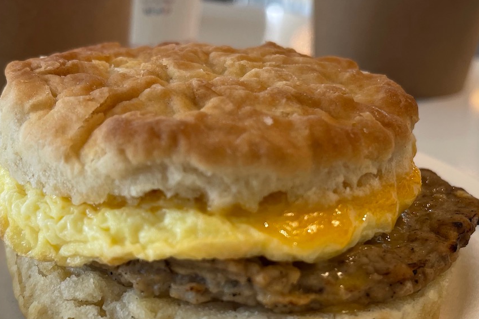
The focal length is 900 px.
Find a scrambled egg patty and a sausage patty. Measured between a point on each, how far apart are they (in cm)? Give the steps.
Scrambled egg patty: pixel (187, 224), depth ~ 18.8 cm
Sausage patty: pixel (326, 277), depth ~ 19.3 cm
Gap across the image ~ 3.2 cm
Depth gap = 19.3 - 18.8 = 0.5 cm
Straight-line distance = sqrt(gap across the image**2 + depth gap**2) = sqrt(3.2**2 + 0.5**2) = 3.2 cm
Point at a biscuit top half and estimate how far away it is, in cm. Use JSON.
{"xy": [200, 124], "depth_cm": 18.7}
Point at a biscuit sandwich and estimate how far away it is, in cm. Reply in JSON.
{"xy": [219, 216], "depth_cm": 18.8}
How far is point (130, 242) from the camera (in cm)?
19.1
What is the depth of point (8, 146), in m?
0.21
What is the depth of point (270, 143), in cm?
18.4
